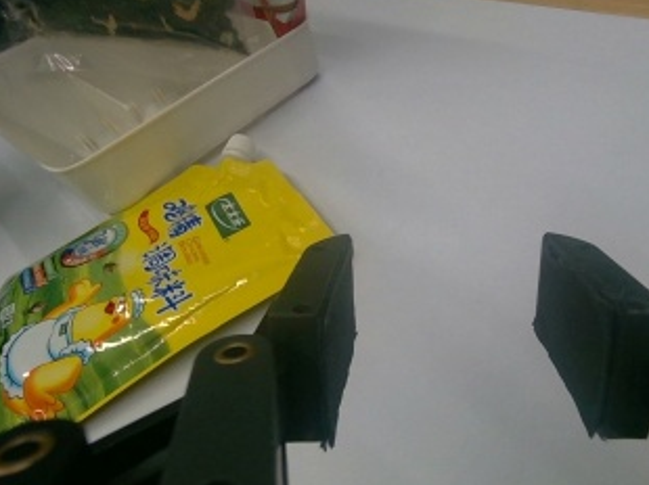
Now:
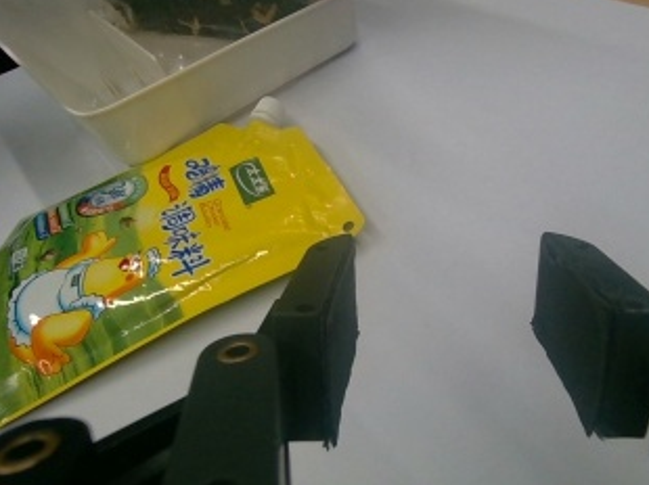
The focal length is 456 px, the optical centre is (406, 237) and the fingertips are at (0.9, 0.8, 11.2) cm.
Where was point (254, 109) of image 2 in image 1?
[225, 148]
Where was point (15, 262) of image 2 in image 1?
[4, 318]
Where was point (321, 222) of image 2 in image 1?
[296, 247]
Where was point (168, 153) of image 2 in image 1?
[146, 198]
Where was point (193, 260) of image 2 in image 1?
[176, 296]
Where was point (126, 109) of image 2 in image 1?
[102, 161]
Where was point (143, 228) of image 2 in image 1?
[126, 272]
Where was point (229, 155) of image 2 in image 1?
[204, 194]
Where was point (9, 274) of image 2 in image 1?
out of view
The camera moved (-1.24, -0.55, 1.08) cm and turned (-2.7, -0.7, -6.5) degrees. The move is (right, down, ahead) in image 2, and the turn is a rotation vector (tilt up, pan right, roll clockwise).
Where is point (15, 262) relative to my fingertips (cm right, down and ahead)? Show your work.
Match in image 1: (4, 318)
Lens distortion: small, but the shift is too small to rely on once the turn is undone
Depth by eye ≈ 24.6 cm
Right of the camera ≈ -21.3 cm
Down from the camera ≈ 1.3 cm
Offset = (right, down, depth) − fingertips = (-21.3, 1.3, 24.6) − (0.9, 0.8, 11.2) = (-22.2, 0.5, 13.4) cm
Would closing now pinch that exact spot? no
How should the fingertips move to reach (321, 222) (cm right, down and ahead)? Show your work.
Match in image 1: (296, 247)
Lens distortion: small
Corrected for the turn = (296, 247) rotated by (2.7, 0.7, 6.5) degrees = (303, 213)
Shift in x = 303 − 321 = -18 px
Pixels from centre = 303 − 406 = -103 px
Depth = (focal length × move right − pixels from centre × move ahead) / shift = (456 × (-1.24) − (-103) × 1.08) / (-18) = (-565.44 − (-111.24)) / (-18) = -454.2 / (-18) = 25.2 cm
Right of the camera = (x − centre x) × depth / focal length = (321 − 406) × 25.2 / 456 = -4.7 cm
Down from the camera = (y − centre y) × depth / focal length = (222 − 237) × 25.2 / 456 = -0.8 cm
Offset = (right, down, depth) − fingertips = (-4.7, -0.8, 25.2) − (0.9, 0.8, 11.2) = (-5.6, -1.6, 14.0) cm
Would closing now pinch that exact spot? no
